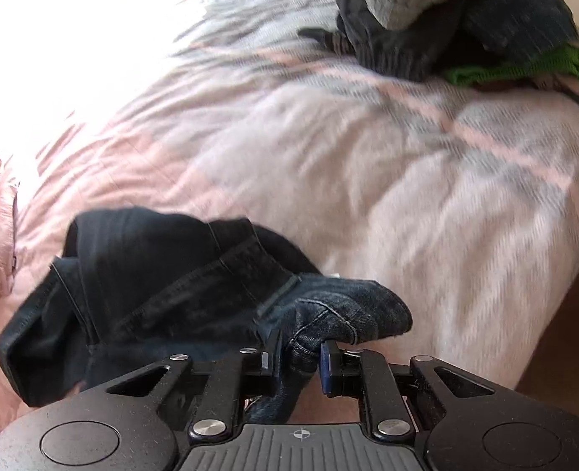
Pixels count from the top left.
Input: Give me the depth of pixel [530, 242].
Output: About 229 millimetres.
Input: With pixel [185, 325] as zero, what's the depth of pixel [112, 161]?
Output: About 262 millimetres.
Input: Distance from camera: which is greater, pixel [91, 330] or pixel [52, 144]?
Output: Pixel [52, 144].
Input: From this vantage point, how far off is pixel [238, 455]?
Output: About 47 millimetres.
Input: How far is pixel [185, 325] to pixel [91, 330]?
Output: About 138 millimetres.
